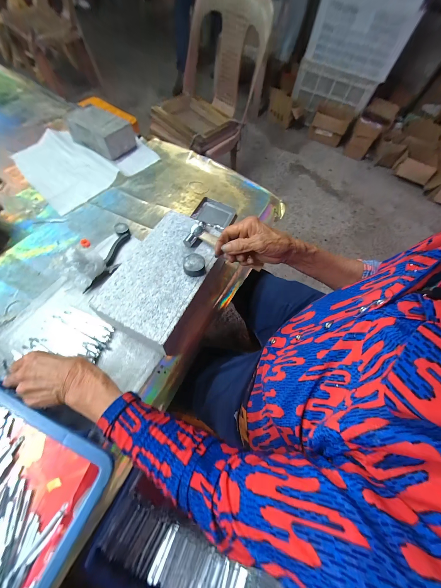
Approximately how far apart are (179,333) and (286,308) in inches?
10.08

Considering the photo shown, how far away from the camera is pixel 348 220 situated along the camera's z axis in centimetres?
139.8

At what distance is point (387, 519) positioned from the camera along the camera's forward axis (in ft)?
0.369

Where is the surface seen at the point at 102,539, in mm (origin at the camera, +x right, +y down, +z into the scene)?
(-241, 500, 429)

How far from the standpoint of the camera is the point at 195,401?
1.364 feet

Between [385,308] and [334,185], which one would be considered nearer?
[385,308]

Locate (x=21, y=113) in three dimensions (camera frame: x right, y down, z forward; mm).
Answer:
(-687, -622, 727)

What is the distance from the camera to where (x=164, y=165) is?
0.633m

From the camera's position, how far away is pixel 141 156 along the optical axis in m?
0.642

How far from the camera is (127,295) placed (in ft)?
1.134

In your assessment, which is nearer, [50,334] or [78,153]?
[50,334]

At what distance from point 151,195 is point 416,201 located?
193.4 centimetres

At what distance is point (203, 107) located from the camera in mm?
1112

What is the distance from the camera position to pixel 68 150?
63.3cm

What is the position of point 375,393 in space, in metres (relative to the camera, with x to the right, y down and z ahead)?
(0.117, 0.075, 0.159)

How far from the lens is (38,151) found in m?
0.616

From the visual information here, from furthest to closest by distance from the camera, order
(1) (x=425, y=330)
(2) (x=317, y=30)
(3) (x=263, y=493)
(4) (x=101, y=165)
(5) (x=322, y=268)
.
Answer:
(2) (x=317, y=30) > (4) (x=101, y=165) > (5) (x=322, y=268) > (3) (x=263, y=493) > (1) (x=425, y=330)

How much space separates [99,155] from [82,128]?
0.253 feet

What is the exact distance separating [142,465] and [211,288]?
1.108 ft

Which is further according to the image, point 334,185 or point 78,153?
point 334,185

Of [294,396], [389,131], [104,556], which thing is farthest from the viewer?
[389,131]

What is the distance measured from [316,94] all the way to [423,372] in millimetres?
2228

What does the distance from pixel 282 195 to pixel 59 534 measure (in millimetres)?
1696
